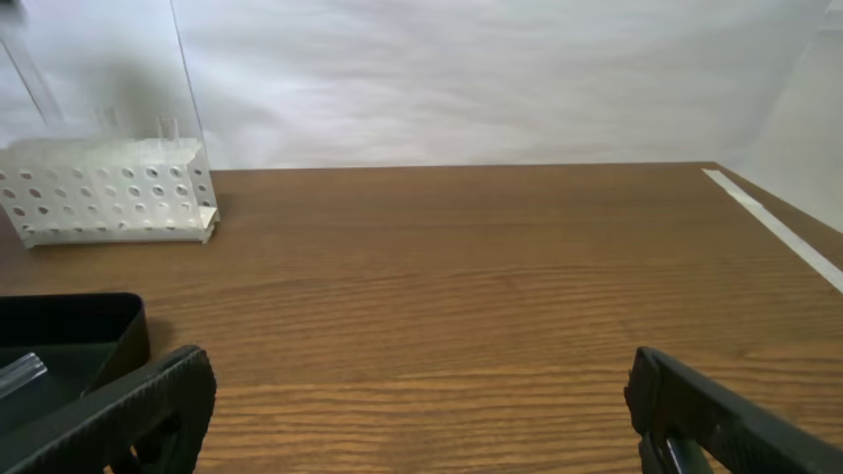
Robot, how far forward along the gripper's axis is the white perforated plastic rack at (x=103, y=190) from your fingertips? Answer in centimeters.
About 28.3 cm, forward only.
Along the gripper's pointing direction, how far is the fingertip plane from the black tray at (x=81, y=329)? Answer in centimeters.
Close to 14.3 cm.
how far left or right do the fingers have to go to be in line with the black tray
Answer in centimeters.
Approximately 26.3 cm to the left.
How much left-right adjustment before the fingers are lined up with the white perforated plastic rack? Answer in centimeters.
Looks like 32.7 cm to the left.
